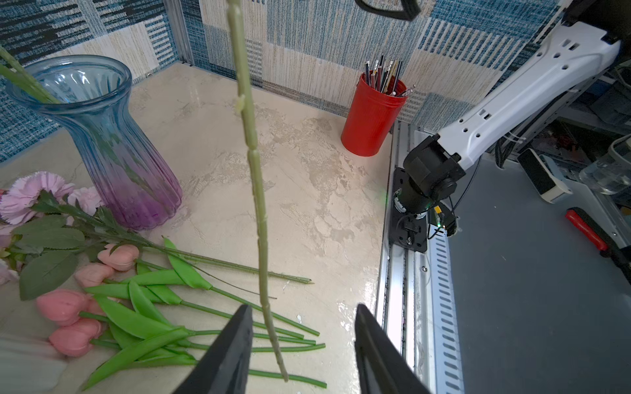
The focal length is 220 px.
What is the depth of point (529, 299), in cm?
39.1
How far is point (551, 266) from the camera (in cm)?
43.9
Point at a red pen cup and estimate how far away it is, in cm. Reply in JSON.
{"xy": [375, 108], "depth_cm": 46.9}
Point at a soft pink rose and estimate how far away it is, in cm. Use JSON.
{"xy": [119, 260], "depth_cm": 30.5}
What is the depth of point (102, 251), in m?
0.309
